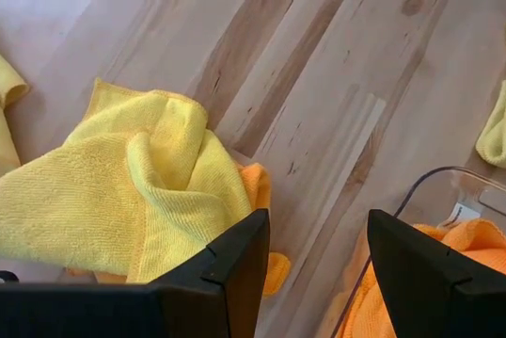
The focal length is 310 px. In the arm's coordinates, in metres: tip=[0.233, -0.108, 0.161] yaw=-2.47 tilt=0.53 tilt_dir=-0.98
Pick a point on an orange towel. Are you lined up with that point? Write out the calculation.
Orange towel: pixel (475, 238)
Where the gripper would land: (298, 226)
Gap right in the picture ≈ 0.123 m
Gap up in the picture ≈ -0.009 m
Picture right, in the arm's axes = (cos(yaw), sin(yaw)) = (cos(-2.47), sin(-2.47)) = (-0.783, -0.622)
Picture up, in the arm's axes = (-sin(yaw), cos(yaw)) = (0.622, -0.783)
Move = gap right · picture right + gap up · picture up = 0.123 · (-0.783, -0.622) + (-0.009) · (0.622, -0.783) = (-0.102, -0.069) m
Target = tip + move = (0.233, -0.108) + (-0.102, -0.069) = (0.131, -0.177) m
Length of the move = √((-0.102)² + (-0.069)²) = 0.123 m
Lined up (within 0.02 m)? 0.123 ≥ 0.02, so no
